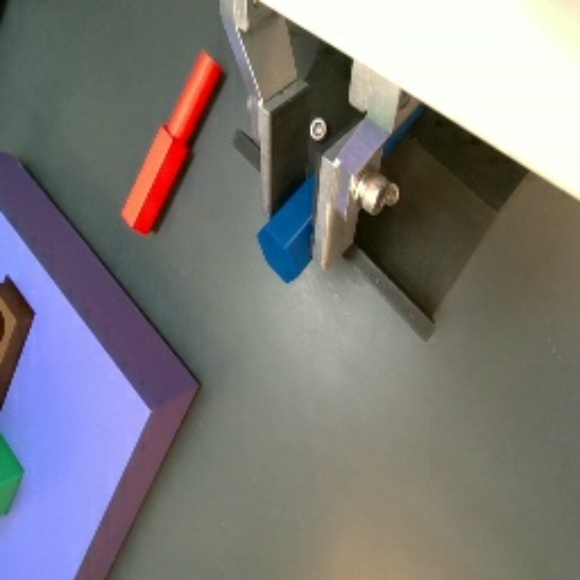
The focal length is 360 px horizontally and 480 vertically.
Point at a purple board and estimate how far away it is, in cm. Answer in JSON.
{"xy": [98, 399], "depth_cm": 21.5}
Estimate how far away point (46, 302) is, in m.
0.227
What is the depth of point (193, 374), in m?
0.253
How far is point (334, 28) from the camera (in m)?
0.079
